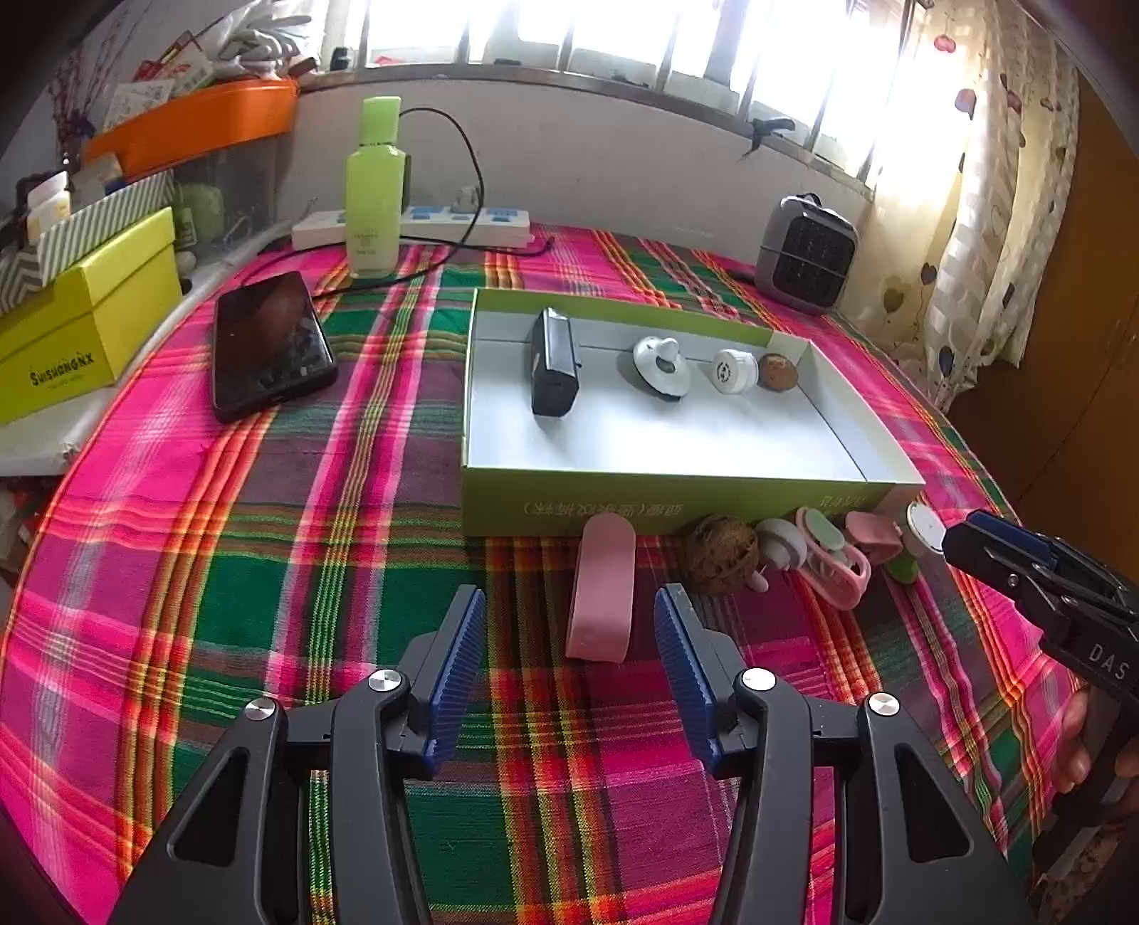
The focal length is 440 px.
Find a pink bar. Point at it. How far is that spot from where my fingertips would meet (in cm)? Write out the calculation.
Where the fingertips would meet: at (568, 597), depth ≈ 13.1 cm
Pink bar: at (601, 587), depth ≈ 13.1 cm
Ahead = object depth - fingertip depth = 13.1 - 13.1 = 0.0 cm
Right of the fingertips ≈ 1.0 cm
Down from the fingertips ≈ -0.3 cm
Straight-line distance = sqrt(ahead^2 + right^2 + down^2) = sqrt(0.0^2 + 1.0^2 + (-0.3)^2) = 1.0 cm
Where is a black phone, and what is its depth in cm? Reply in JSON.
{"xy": [270, 341], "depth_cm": 20.8}
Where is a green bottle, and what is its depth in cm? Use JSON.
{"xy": [374, 192], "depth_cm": 25.5}
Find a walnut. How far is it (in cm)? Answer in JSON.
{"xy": [720, 554], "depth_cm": 14.6}
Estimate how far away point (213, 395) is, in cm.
17.3
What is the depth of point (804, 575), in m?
0.170
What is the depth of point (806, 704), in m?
0.065
